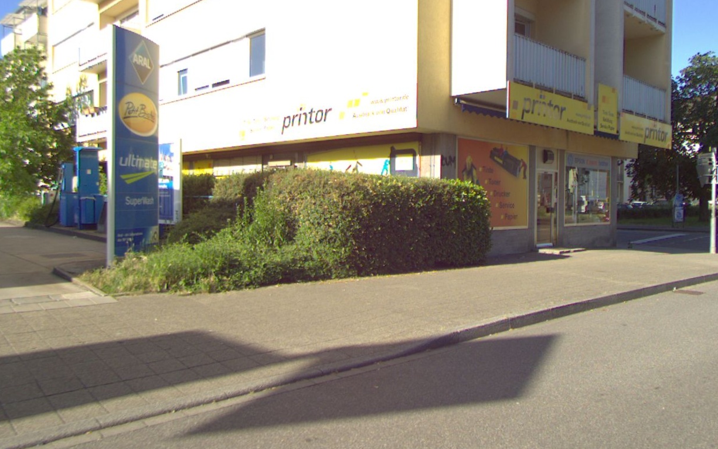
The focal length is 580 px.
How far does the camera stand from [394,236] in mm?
10811

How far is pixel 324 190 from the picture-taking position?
10042mm

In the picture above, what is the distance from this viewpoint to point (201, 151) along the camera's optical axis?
68.8ft

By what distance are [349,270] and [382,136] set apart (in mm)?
5272

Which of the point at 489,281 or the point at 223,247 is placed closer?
the point at 223,247

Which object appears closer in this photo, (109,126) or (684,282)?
(109,126)

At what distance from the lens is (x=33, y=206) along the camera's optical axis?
20.4 meters

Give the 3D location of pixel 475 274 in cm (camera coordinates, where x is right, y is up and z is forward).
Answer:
(212, -86, 1076)

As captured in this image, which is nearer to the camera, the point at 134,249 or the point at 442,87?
the point at 134,249

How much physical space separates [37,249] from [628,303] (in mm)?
11708

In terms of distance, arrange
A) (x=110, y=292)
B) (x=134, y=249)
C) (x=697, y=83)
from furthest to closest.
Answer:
(x=697, y=83) > (x=134, y=249) > (x=110, y=292)

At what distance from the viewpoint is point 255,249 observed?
997cm

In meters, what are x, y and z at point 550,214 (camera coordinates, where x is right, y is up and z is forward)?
(5.76, 0.30, 17.78)

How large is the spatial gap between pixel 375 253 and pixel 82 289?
4868mm

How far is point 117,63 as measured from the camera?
9.24 m

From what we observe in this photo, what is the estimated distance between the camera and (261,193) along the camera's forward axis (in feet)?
35.8

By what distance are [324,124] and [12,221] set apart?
14.0 meters

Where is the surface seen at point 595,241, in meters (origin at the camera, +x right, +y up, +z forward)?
(7.64, -0.52, 19.19)

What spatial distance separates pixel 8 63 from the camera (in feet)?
81.6

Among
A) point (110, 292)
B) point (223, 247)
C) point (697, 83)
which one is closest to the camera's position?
point (110, 292)

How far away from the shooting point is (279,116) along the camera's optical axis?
1587 centimetres

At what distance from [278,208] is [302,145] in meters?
6.87

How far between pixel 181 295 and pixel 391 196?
4.35 metres
